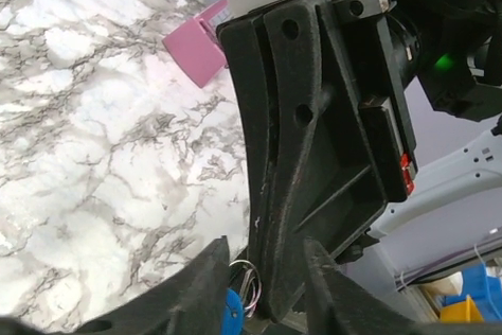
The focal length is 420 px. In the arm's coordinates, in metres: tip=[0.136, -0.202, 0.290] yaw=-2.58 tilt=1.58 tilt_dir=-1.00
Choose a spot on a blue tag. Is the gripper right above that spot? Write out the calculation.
Blue tag: at (232, 324)
Spot straight below the gripper: (233, 266)
Gap right in the picture ~ 0.002 m
Gap up in the picture ~ -0.024 m
Picture right, in the arm's axes = (cos(yaw), sin(yaw)) = (cos(-2.58), sin(-2.58)) = (-0.846, -0.533)
Picture up, in the arm's axes = (-sin(yaw), cos(yaw)) = (0.533, -0.846)
Move = gap right * picture right + gap up * picture up = 0.002 * (-0.846, -0.533) + (-0.024) * (0.533, -0.846) = (-0.014, 0.019) m
Target = tip + move = (0.136, -0.202) + (-0.014, 0.019) = (0.122, -0.183) m
Distance to move = sqrt((-0.014)**2 + 0.019**2) = 0.024 m
Lined up (within 0.02 m)? 0.024 >= 0.02, so no
